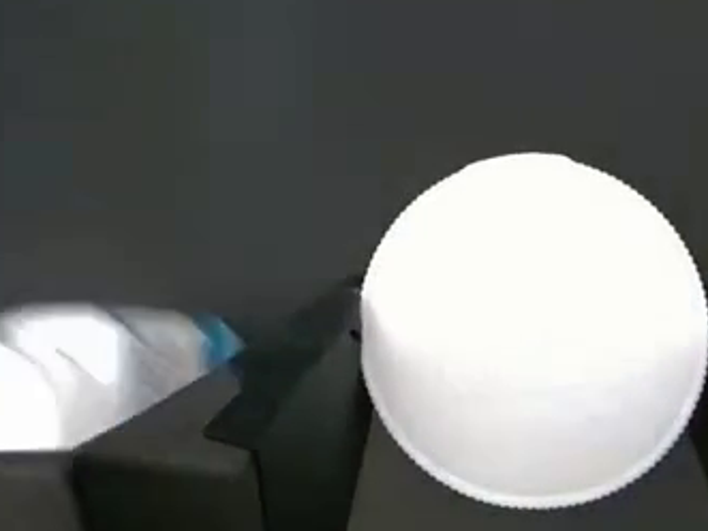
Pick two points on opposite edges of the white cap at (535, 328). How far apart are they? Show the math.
Physical size ≈ 4.6 cm
Opposite edges: (535, 155), (535, 508)
Apparent size = 508 - 155 = 353 px
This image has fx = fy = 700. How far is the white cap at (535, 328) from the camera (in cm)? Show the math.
Depth = focal length × physical size / apparent size = 700 × 4.6 / 353 = 9.1 cm
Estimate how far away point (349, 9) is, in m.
0.23
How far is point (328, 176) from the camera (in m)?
0.22
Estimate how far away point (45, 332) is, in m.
0.15
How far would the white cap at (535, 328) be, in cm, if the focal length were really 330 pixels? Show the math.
Depth = focal length × physical size / apparent size = 330 × 4.6 / 353 = 4.3 cm
